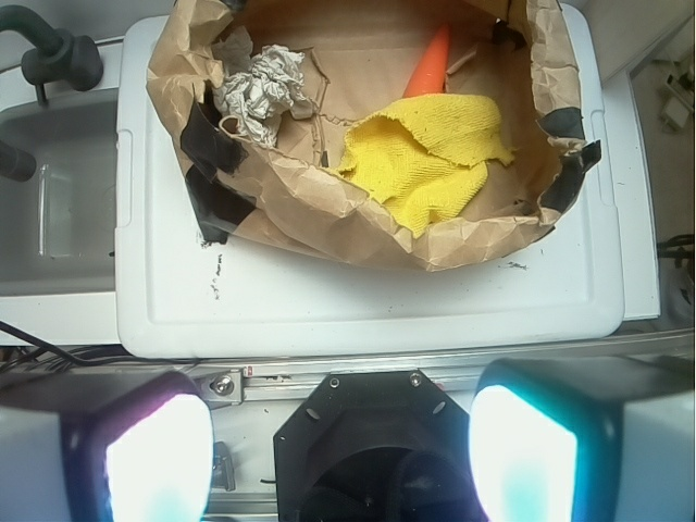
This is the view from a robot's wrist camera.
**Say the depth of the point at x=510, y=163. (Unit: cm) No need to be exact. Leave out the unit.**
28

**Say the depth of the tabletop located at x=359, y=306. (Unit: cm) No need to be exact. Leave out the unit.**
28

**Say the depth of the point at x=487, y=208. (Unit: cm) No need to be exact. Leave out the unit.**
28

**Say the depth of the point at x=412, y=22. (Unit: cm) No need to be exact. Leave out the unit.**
28

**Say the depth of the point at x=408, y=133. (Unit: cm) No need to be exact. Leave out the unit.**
25

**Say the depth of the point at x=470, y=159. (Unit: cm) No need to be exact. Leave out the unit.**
27

